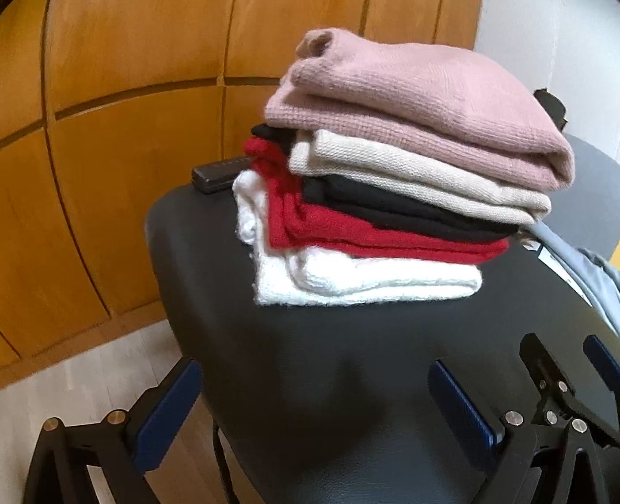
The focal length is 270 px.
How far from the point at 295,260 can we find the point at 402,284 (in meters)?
0.089

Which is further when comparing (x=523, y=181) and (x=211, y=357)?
(x=211, y=357)

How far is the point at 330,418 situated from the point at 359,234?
121 mm

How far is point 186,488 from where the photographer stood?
40.0 cm

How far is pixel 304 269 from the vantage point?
7.39 inches

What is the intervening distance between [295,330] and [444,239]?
13.2 centimetres

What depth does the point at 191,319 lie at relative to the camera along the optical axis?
0.198 metres

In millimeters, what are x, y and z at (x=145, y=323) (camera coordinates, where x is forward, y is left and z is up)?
(714, 514, -211)

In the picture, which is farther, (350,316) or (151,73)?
(151,73)

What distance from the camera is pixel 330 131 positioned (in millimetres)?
143

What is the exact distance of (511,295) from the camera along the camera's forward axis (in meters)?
0.273

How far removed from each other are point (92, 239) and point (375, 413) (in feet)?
2.166

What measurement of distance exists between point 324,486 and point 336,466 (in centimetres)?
1.4

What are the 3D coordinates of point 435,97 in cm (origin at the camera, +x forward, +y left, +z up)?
(11.8, -6.6, 8.5)

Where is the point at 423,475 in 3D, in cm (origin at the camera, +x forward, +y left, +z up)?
(11.4, -7.1, -13.6)

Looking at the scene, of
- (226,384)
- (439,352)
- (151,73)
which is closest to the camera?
(226,384)

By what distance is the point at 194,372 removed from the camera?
0.316ft

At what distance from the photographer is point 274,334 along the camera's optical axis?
19.6 cm

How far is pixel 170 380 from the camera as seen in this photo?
0.081 meters

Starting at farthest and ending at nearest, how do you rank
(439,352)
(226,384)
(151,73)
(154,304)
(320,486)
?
1. (154,304)
2. (151,73)
3. (439,352)
4. (226,384)
5. (320,486)

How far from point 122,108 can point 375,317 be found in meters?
0.576

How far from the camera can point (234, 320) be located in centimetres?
20.2

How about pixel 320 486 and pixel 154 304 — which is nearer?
pixel 320 486
